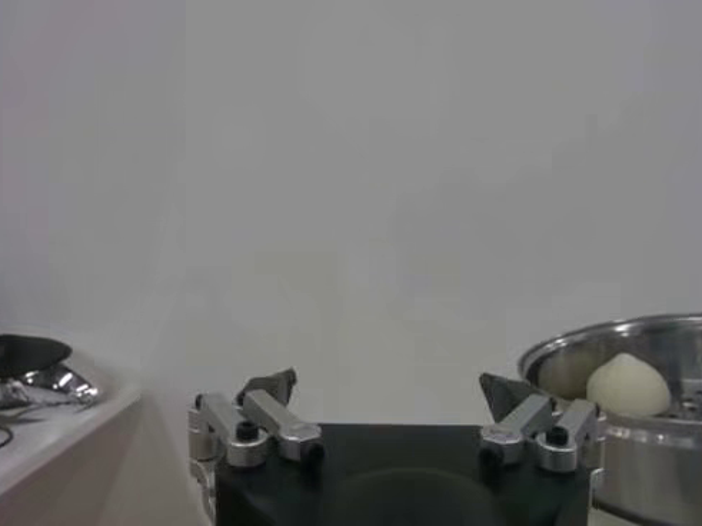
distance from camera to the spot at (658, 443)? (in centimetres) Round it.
27 cm.
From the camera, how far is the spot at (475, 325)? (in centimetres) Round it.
66 cm.
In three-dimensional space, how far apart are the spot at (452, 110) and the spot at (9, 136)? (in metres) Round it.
0.64 m.
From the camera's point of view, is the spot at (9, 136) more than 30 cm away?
Yes.
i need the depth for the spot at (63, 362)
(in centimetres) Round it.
65 cm.
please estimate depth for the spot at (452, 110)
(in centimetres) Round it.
64 cm.
